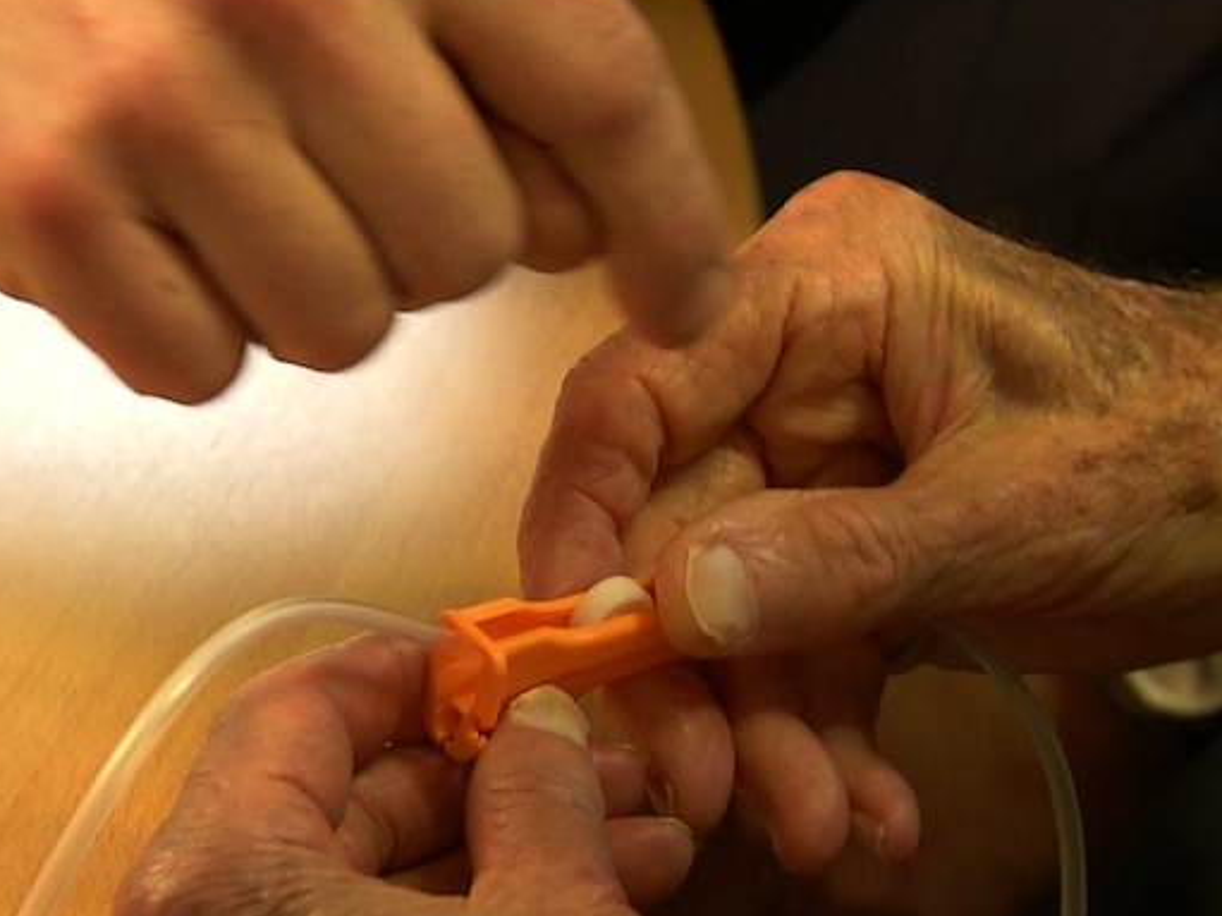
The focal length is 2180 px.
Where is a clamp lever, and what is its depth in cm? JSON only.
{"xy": [534, 656], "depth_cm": 35.5}
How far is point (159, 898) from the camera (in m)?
0.314
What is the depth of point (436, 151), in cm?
29.9
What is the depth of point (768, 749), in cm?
39.8
